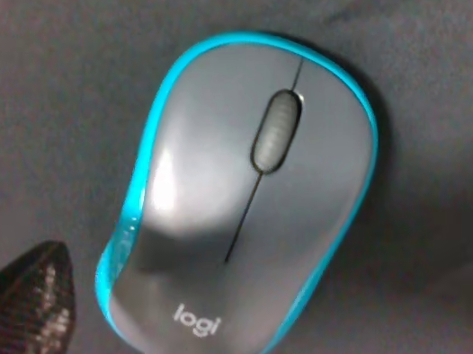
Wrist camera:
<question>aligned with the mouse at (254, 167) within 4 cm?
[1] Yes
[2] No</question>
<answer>1</answer>
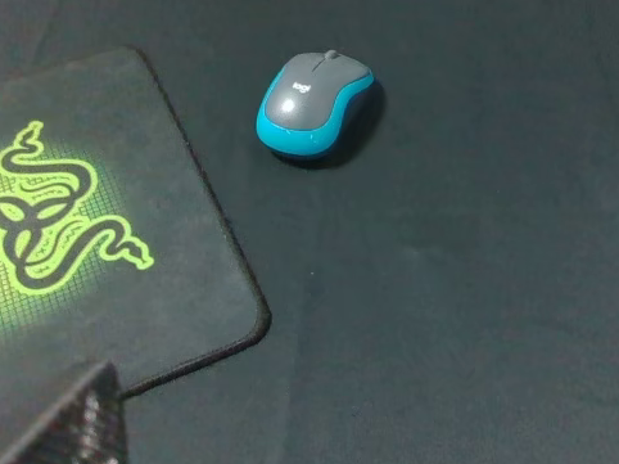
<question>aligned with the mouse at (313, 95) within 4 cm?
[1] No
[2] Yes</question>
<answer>1</answer>
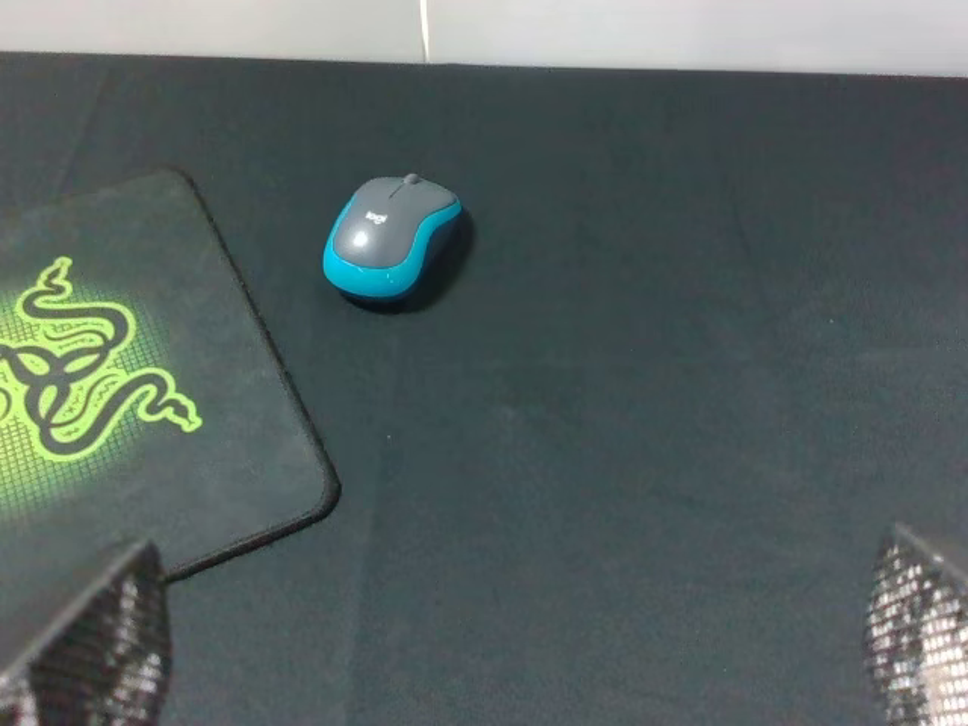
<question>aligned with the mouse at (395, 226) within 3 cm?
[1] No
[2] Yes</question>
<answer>1</answer>
